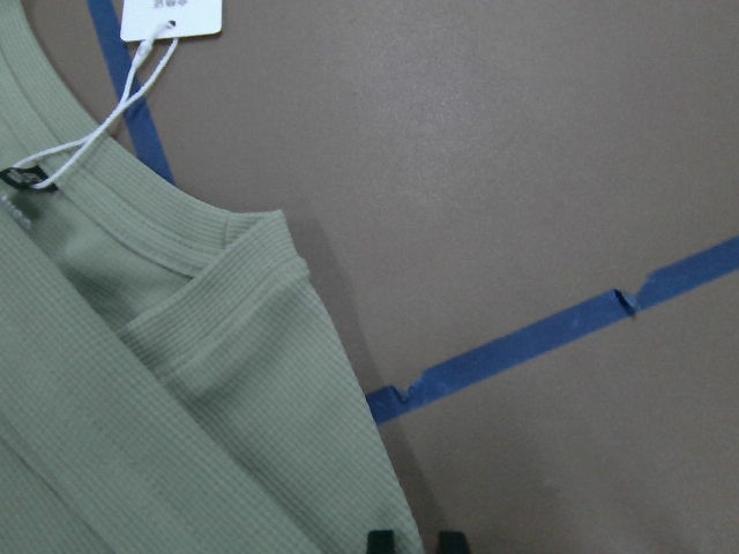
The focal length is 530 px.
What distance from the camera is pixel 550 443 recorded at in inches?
6.24

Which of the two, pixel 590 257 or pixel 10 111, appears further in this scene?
pixel 10 111

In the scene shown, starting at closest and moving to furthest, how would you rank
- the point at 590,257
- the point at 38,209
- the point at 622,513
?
the point at 622,513 → the point at 590,257 → the point at 38,209

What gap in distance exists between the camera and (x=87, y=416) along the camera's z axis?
0.163 meters

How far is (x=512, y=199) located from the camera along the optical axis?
0.589 feet

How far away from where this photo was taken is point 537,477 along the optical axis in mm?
156

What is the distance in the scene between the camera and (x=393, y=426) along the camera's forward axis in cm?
16.3

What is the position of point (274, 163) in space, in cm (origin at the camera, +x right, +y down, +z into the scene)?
(-3.5, -4.0, 19.1)

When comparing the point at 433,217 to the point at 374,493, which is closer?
the point at 374,493

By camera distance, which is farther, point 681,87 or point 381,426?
point 681,87

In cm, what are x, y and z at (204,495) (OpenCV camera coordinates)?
(-4.8, 6.4, 15.6)

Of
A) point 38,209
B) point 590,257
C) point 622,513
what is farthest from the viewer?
point 38,209

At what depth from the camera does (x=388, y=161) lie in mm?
188

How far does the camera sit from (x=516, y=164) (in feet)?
0.599

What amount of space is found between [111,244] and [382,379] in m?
0.105

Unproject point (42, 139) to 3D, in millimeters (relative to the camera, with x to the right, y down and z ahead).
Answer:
(-124, -52, 201)

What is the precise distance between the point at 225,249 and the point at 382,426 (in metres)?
0.077

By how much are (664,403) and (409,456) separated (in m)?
0.078

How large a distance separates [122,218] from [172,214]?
0.017m

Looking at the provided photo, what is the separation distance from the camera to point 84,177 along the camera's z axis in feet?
0.636

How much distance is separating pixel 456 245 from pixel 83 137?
14.3cm

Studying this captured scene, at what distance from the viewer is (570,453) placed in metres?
0.157

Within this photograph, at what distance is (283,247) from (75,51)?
127 millimetres
